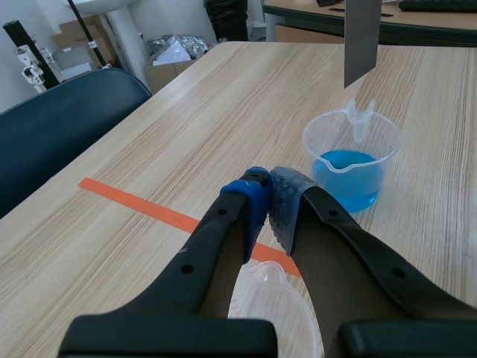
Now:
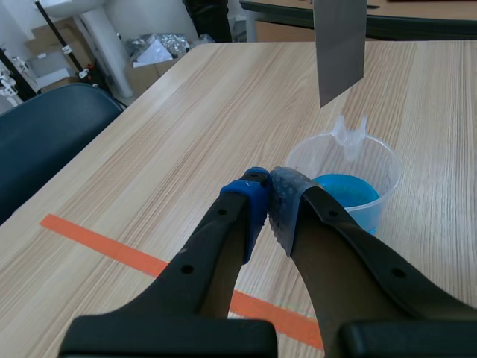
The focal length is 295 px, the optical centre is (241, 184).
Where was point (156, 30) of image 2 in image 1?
[176, 32]
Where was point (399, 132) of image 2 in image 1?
[404, 122]
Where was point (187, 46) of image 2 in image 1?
[205, 48]
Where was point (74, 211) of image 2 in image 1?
[109, 176]
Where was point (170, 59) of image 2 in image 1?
[188, 59]
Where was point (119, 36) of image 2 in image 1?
[141, 36]
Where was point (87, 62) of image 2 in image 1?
[109, 58]
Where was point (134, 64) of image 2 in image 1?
[153, 63]
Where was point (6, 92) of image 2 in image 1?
[34, 80]
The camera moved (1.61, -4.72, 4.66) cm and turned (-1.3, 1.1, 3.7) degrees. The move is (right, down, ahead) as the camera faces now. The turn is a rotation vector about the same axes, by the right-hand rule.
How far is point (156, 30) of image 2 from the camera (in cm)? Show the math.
Match in image 1: (176, 32)
Lens distortion: small
Without the rotation = (176, 32) rotated by (1.3, -1.1, -3.7) degrees = (159, 27)
Disparity in x = 159 - 156 = 3 px, too small to triangulate
Estimated depth ≈ 228.6 cm
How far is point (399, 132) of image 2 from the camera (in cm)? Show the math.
Match in image 1: (404, 122)
Lens distortion: small
Without the rotation = (404, 122) rotated by (1.3, -1.1, -3.7) degrees = (393, 105)
Disparity in y = 105 - 132 = -27 px
Pixels from centre = 105 - 184 = -79 px
Depth = (focal length × move down - pixels from centre × move ahead) / disparity = (295 × (-4.72) - (-79) × 4.66) / (-27) = (-1392.4 - (-368.14)) / (-27) = -1024.26 / (-27) = 37.9 cm
